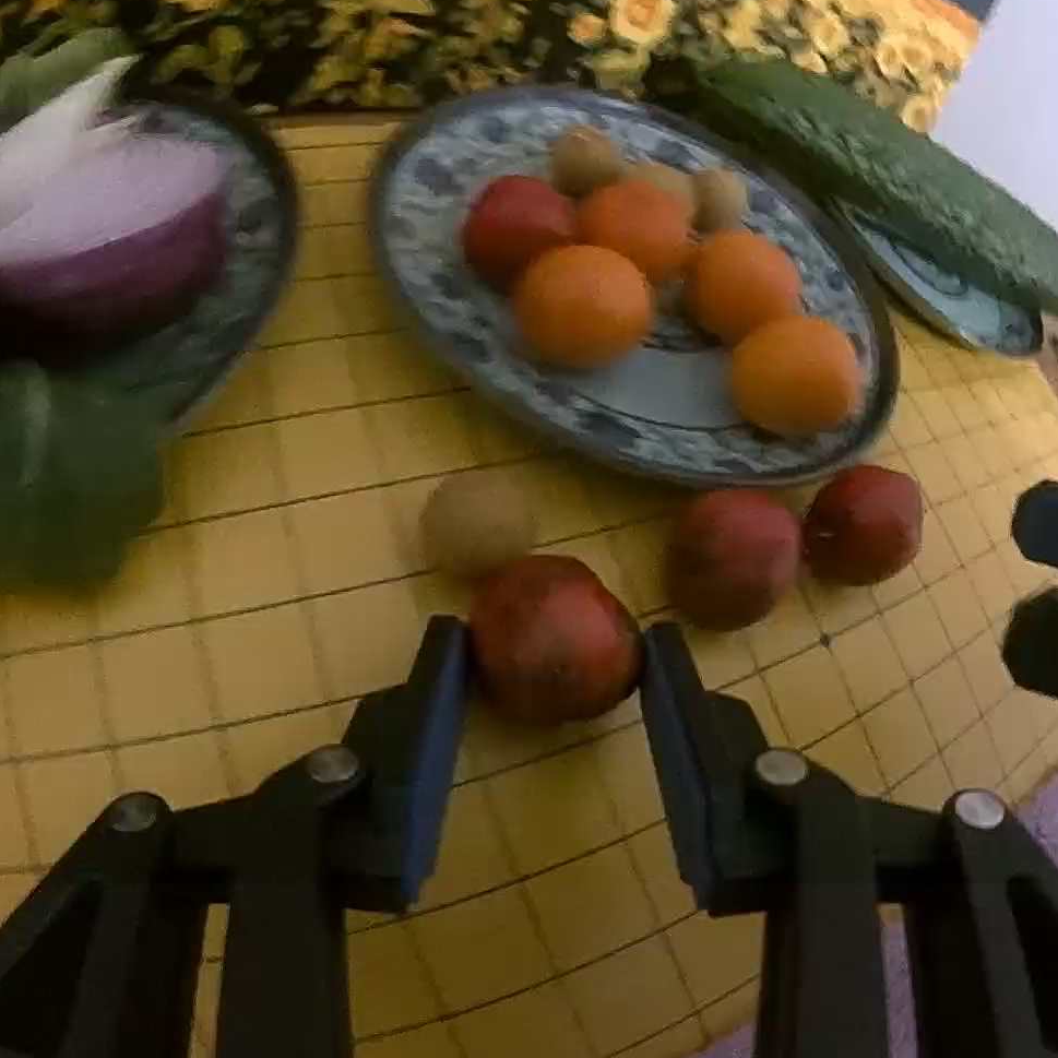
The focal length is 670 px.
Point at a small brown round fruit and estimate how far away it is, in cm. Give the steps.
Position in the image: (480, 525)
Endpoints: (421, 548), (526, 495)
Apparent span = √((526 − 421)² + (548 − 495)²) = 118 px
True span ≈ 2.3 cm
Distance from the camera = focal length × true span ÷ apparent span = 670 × 2.3 ÷ 118 = 13.1 cm
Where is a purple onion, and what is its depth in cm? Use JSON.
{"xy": [96, 236], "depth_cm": 9.6}
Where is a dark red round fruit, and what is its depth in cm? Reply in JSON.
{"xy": [555, 637], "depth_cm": 10.8}
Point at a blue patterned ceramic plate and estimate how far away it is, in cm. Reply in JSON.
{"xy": [631, 421], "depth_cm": 16.6}
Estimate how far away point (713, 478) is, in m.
0.149
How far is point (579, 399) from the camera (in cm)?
16.5
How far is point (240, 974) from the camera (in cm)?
4.4
